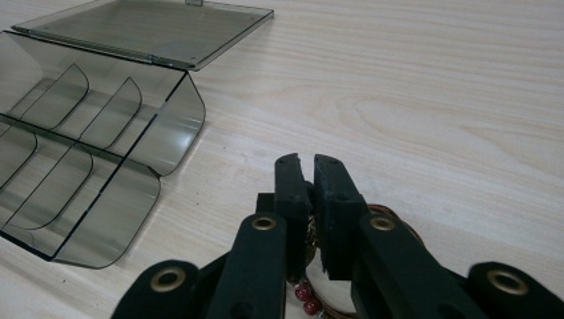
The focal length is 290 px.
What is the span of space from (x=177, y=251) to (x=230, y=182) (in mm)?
51

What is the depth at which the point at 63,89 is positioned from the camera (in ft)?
0.81

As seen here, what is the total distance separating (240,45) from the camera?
253mm

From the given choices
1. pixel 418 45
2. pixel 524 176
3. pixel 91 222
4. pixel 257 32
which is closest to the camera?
pixel 91 222

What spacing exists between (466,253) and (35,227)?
25.9 centimetres

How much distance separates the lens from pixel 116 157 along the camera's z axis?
19.0 centimetres

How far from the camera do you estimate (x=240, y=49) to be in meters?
0.25

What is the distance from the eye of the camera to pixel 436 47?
0.22m

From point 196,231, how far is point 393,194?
11.9 centimetres

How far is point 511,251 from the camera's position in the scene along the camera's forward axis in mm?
146

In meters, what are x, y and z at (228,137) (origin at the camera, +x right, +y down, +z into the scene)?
(-0.038, -0.015, 0.205)

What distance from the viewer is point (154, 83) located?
20.3 centimetres

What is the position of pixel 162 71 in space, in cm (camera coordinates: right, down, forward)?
(-7.7, -5.7, 18.6)

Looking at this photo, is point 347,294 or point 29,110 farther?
point 29,110

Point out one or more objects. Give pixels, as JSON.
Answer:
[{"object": "dividers", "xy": [105, 145]}]

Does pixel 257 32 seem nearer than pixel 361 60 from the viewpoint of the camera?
No

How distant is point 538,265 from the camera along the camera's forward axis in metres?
0.14

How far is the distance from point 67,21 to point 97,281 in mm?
236
